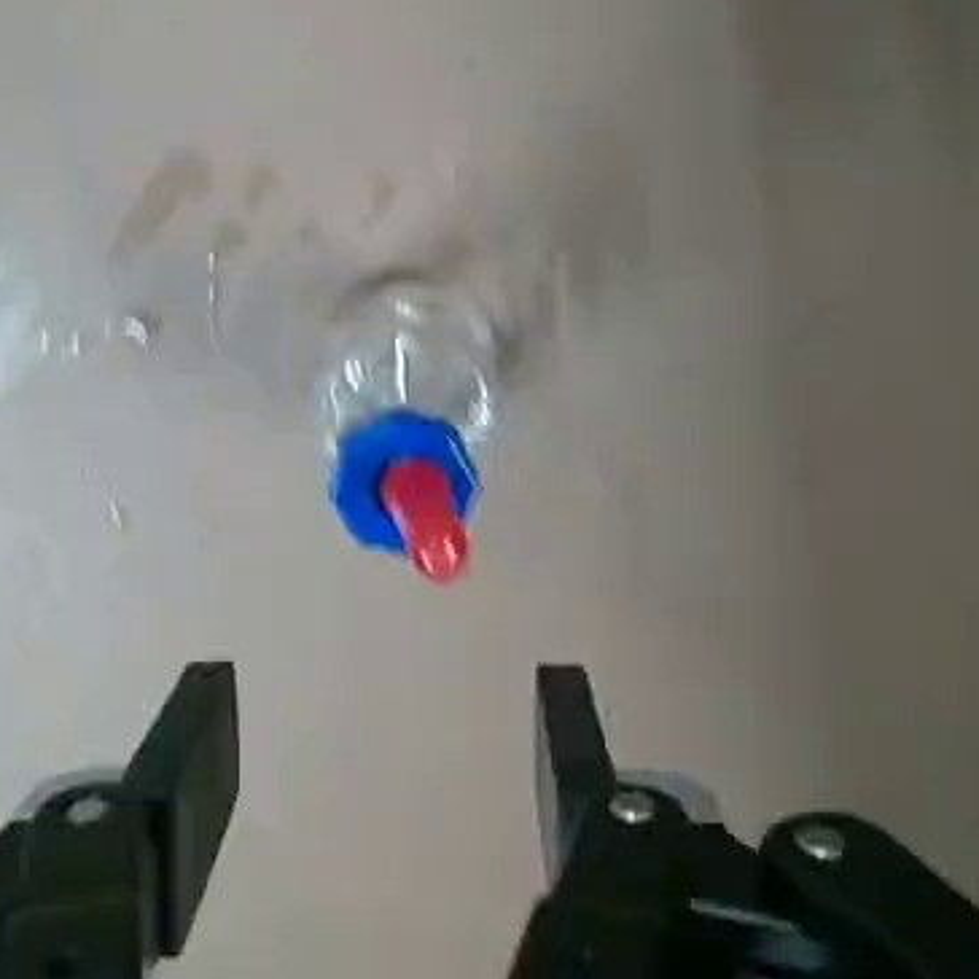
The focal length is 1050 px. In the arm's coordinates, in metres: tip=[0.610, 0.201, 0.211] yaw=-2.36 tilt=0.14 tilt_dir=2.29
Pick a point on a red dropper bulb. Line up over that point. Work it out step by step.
Red dropper bulb: at (418, 493)
Spot straight below the gripper: (414, 480)
Gap right in the image ≈ 0.001 m
Gap up in the image ≈ -0.002 m
Image right, in the arm's axes = (cos(yaw), sin(yaw)) = (cos(-2.36), sin(-2.36)) = (-0.710, -0.704)
Image up, in the arm's axes = (-sin(yaw), cos(yaw)) = (0.704, -0.710)
Move = gap right · image right + gap up · image up = 0.001 · (-0.710, -0.704) + (-0.002) · (0.704, -0.710) = (-0.002, 0.001) m
New position = tip + move = (0.610, 0.201) + (-0.002, 0.001) = (0.608, 0.202) m
Length of the move = √((-0.002)² + 0.001²) = 0.002 m
Lined up before the move (within 0.02 m)? 0.002 < 0.02, so yes
